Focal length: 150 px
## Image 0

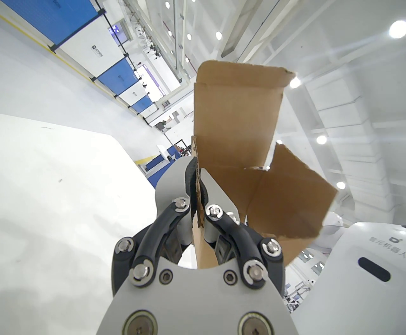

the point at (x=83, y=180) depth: 33.0 centimetres
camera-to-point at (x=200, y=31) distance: 501.4 centimetres
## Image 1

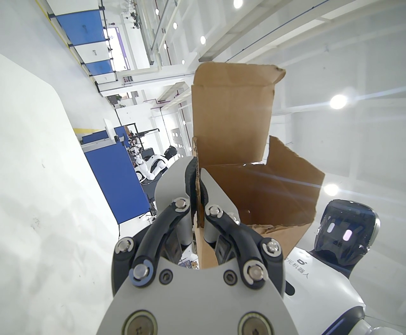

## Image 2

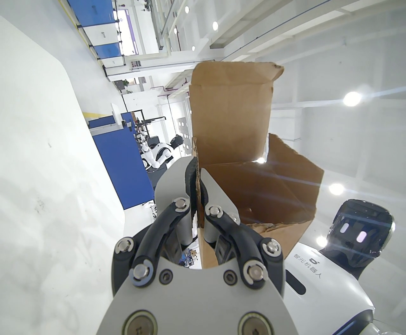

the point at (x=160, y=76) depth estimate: 670.9 centimetres
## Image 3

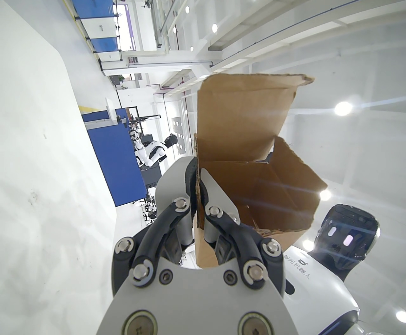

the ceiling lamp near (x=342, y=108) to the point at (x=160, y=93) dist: 650.1 centimetres
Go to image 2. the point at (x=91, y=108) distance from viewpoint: 297.8 centimetres
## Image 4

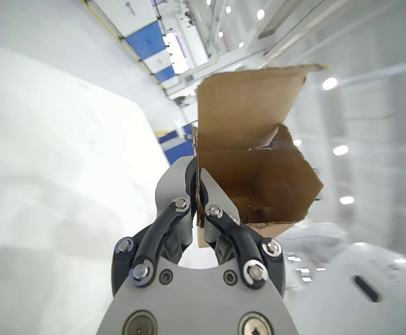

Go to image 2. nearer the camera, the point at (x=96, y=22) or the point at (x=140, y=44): the point at (x=96, y=22)
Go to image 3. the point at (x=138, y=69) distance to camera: 566.8 centimetres
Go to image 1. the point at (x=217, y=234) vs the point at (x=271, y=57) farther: the point at (x=271, y=57)
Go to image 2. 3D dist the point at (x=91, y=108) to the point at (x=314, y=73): 502.9 centimetres
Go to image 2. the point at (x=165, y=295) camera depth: 5.3 centimetres
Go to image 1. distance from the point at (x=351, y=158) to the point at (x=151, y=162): 434.6 centimetres
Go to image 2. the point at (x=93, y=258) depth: 30.6 centimetres
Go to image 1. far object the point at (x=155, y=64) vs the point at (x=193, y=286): the point at (x=155, y=64)
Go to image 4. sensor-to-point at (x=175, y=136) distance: 285.3 centimetres
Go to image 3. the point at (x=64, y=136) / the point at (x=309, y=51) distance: 496.1 centimetres
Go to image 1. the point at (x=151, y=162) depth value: 239.5 centimetres
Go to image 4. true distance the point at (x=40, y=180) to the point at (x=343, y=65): 532.8 centimetres
